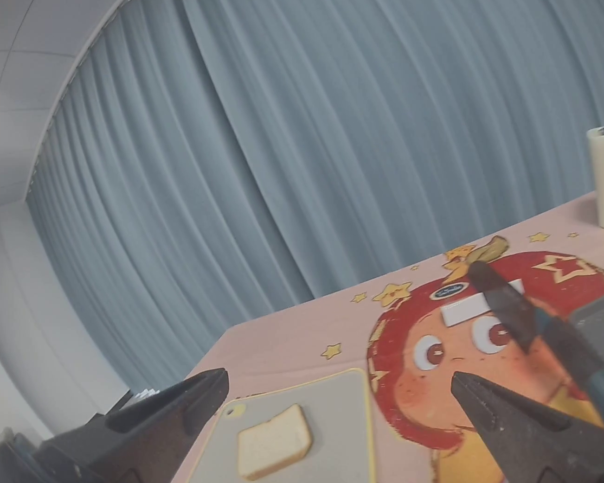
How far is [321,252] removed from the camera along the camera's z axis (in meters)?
1.108

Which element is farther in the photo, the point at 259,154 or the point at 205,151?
the point at 205,151

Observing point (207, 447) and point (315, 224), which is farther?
point (315, 224)

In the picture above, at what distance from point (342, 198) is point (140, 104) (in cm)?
127.4

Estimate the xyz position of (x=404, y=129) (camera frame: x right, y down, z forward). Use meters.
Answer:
(0.385, -0.445, 0.840)

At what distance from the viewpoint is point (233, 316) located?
142.6 centimetres

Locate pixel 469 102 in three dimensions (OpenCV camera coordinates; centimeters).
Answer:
(62.9, -56.5, 72.8)

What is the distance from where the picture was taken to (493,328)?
0.728 ft

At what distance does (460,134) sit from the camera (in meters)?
0.770

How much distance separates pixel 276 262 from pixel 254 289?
0.255 meters

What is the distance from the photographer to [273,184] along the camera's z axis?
105.3 centimetres

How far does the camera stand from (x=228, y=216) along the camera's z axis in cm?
118.1

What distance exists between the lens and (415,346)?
0.276 meters

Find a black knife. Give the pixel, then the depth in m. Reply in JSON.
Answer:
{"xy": [536, 322], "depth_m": 0.143}

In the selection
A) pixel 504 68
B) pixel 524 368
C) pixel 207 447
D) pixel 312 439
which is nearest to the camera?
pixel 524 368

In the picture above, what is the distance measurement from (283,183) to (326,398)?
919 millimetres

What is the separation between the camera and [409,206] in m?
0.923

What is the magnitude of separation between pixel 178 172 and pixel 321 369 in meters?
1.255
